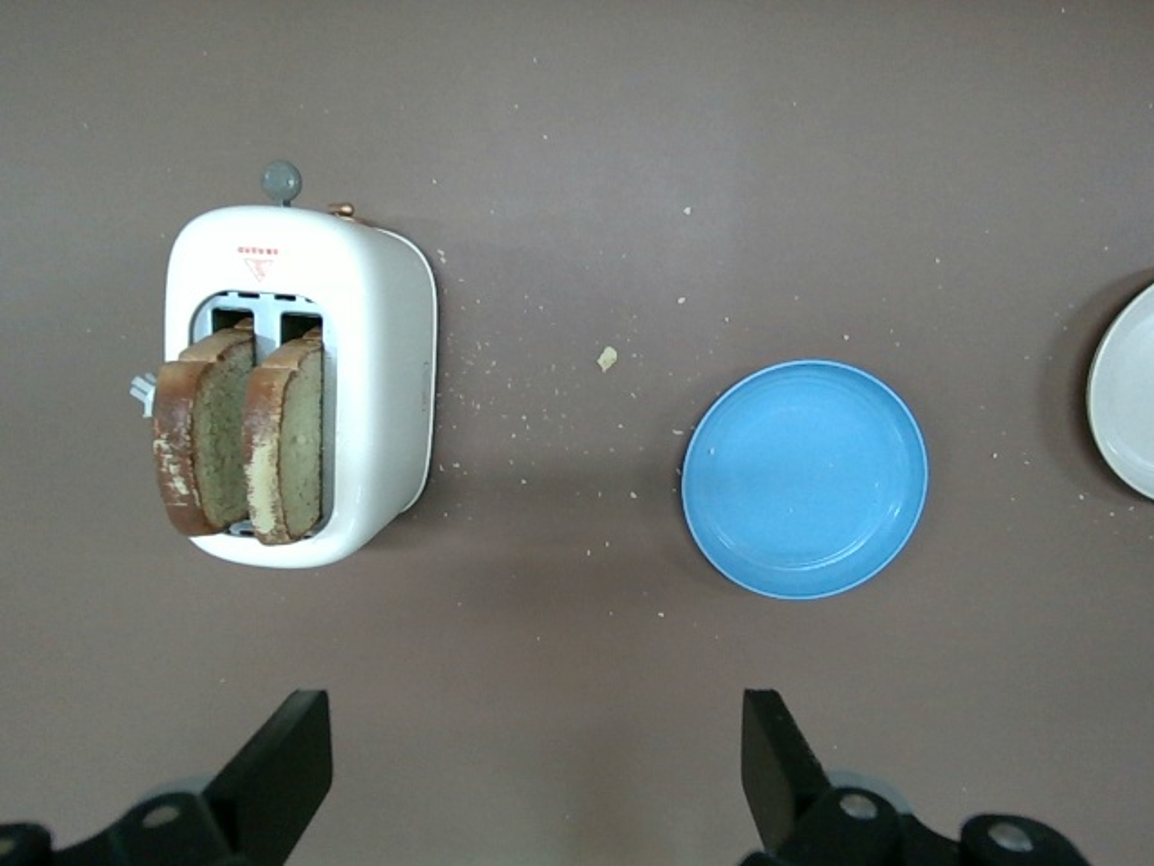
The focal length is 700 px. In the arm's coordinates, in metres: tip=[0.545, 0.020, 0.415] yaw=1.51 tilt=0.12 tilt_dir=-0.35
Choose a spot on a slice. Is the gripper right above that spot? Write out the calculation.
Slice: pixel (199, 405)
Spot straight below the gripper: (587, 414)
Error right in the picture ≈ -0.193 m
Error up in the picture ≈ 0.044 m
Picture right, in the arm's axes = (cos(yaw), sin(yaw)) = (cos(1.51), sin(1.51)) = (0.061, 0.998)
Picture up, in the arm's axes = (-sin(yaw), cos(yaw)) = (-0.998, 0.061)
Move = error right × picture right + error up × picture up = -0.193 × (0.061, 0.998) + 0.044 × (-0.998, 0.061) = (-0.056, -0.190) m
New position = tip + move = (0.545, 0.020) + (-0.056, -0.190) = (0.489, -0.170) m
Length of the move = √((-0.056)² + (-0.190)²) = 0.198 m
Lined up (within 0.02 m)? 0.198 ≥ 0.02, so no
